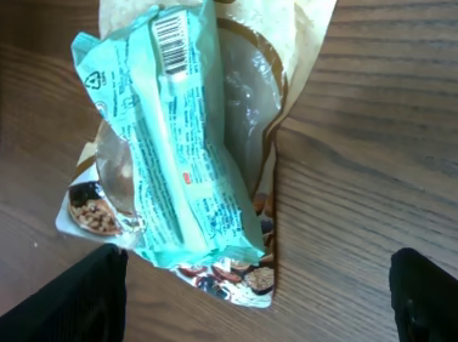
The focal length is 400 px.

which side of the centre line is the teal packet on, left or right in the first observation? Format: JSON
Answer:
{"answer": "left"}
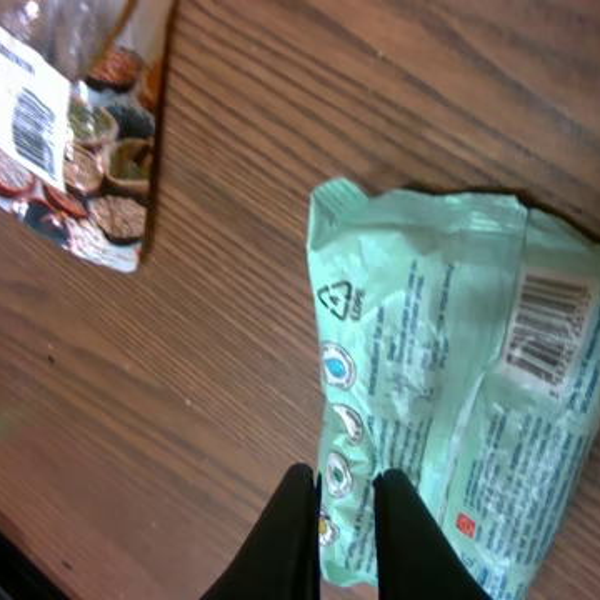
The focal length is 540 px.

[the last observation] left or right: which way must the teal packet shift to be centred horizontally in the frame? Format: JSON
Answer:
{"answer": "left"}
